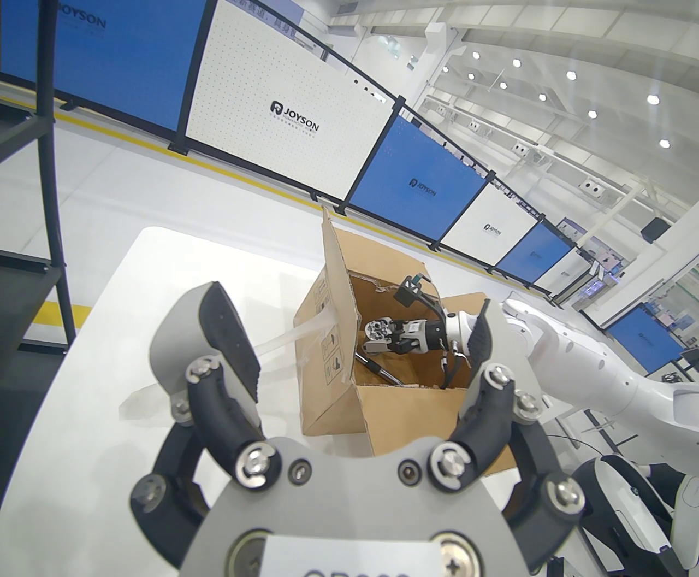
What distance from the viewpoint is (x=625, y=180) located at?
222.66 inches

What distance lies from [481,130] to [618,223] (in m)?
4.02

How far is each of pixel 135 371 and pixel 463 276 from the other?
11.392 feet

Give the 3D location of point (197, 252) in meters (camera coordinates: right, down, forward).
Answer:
(-0.339, -0.080, 0.552)

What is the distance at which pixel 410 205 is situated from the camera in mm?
2952

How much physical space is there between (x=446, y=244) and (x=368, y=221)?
3.825ft

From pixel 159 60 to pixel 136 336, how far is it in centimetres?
221.7

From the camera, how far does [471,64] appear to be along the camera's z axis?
7.01 metres

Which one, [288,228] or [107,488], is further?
[288,228]

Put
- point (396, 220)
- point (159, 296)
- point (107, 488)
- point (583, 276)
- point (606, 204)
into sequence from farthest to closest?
point (606, 204)
point (583, 276)
point (396, 220)
point (159, 296)
point (107, 488)

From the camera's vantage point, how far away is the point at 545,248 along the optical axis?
4.01 metres

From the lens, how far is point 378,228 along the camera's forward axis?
303.1 centimetres

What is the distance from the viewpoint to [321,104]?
205.5 cm

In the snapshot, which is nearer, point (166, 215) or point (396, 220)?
point (166, 215)

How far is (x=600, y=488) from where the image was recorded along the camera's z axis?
48.67 inches

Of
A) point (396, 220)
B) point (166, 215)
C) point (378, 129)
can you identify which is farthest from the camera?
point (396, 220)

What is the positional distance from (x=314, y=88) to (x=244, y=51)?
53.0 cm

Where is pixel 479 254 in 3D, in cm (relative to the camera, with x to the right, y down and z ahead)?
(178.5, -50.5, 375.4)

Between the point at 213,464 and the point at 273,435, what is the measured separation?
0.09 metres

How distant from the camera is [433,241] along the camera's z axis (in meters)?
3.40

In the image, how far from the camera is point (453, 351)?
0.46m

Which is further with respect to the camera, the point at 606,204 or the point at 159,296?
the point at 606,204

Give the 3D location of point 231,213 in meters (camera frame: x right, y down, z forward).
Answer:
(-0.868, -0.528, 1.799)
